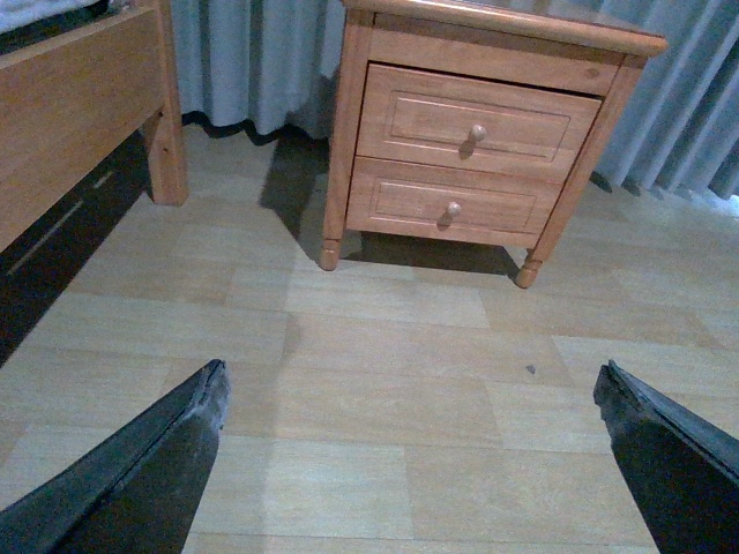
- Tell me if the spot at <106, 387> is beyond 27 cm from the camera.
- Yes
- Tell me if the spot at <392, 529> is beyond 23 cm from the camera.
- Yes
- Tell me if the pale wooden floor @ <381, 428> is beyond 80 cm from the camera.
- No
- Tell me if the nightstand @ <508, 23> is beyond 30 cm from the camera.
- Yes
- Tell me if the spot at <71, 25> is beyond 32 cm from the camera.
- Yes
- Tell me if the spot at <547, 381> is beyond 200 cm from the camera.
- No
